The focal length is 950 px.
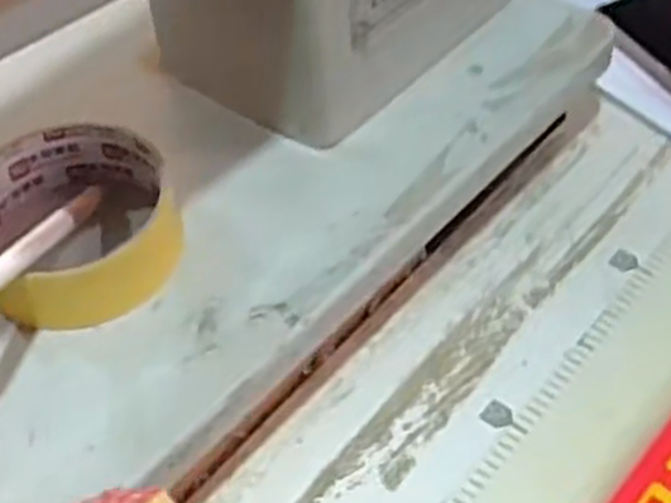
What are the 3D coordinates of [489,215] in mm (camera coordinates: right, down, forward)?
(72, -17, 453)

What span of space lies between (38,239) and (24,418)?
0.063 meters

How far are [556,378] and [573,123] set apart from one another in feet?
0.512

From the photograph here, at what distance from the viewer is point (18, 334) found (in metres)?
0.344

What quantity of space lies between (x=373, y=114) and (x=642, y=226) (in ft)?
0.442

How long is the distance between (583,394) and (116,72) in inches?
9.96

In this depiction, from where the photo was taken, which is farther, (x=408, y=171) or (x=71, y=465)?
(x=408, y=171)

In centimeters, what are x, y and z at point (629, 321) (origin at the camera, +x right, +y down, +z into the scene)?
(12.3, 2.9, 40.3)

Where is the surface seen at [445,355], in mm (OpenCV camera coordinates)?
(45, 43, 396)

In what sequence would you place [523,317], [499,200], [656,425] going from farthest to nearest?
[499,200]
[523,317]
[656,425]

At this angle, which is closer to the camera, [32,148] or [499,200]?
[32,148]

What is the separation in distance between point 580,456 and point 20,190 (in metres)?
0.243

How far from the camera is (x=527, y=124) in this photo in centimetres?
41.3

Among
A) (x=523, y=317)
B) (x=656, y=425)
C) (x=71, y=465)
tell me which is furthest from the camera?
(x=523, y=317)

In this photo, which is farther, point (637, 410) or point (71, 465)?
point (637, 410)

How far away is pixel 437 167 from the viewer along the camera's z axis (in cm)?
39.3

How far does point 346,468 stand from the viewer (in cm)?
36.4

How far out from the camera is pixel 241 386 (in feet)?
1.079

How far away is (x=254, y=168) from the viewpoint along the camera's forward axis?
0.395m

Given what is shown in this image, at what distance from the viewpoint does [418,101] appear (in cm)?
41.8

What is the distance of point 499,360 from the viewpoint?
1.298ft

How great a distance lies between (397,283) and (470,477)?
0.097m

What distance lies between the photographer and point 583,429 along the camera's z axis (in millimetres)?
369
